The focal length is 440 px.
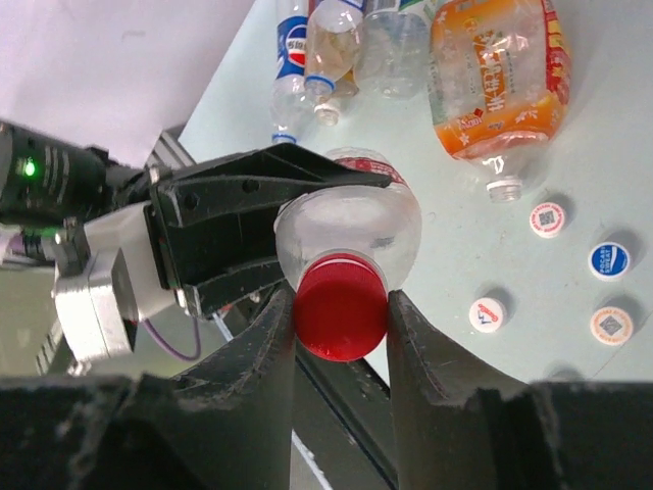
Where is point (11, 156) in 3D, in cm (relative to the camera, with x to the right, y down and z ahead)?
(-16.1, -4.5, 22.9)

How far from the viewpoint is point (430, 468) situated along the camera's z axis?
72 millimetres

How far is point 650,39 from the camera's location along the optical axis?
0.35 meters

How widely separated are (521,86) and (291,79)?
0.28 metres

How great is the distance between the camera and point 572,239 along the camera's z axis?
1.181ft

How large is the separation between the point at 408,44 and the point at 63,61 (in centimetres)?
49.8

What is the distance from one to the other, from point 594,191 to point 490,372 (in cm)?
34.5

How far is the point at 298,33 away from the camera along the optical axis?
1.759ft

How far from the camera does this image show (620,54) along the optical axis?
35.9 centimetres

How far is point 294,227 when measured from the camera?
21.9 centimetres

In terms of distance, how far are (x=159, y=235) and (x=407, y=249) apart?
129mm

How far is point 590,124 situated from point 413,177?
16.9 cm

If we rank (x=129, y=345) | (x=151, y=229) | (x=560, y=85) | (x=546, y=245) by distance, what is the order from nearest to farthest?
(x=129, y=345) < (x=151, y=229) < (x=560, y=85) < (x=546, y=245)

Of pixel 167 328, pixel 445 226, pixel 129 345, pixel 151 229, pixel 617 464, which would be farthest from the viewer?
pixel 167 328

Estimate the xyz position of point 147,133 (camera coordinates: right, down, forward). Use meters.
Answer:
(-0.310, -0.194, 0.775)

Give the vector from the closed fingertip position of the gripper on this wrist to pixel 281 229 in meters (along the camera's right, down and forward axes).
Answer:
(-0.029, -0.026, 0.076)

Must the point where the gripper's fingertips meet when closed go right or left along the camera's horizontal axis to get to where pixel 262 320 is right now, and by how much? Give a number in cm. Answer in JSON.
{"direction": "left", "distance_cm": 2.2}

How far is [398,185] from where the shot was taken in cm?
25.8

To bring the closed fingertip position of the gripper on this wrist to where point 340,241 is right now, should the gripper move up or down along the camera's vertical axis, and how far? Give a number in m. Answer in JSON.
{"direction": "up", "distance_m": 0.020}

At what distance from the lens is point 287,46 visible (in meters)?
0.54

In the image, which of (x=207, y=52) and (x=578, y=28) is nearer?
(x=578, y=28)

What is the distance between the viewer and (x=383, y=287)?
0.456ft

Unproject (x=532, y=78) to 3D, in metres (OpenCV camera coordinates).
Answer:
(0.171, -0.139, 0.356)

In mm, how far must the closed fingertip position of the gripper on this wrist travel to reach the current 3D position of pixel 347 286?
18

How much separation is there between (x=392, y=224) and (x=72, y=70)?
0.64 meters

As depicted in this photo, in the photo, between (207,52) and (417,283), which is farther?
(207,52)

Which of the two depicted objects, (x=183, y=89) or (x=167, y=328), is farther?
(x=183, y=89)
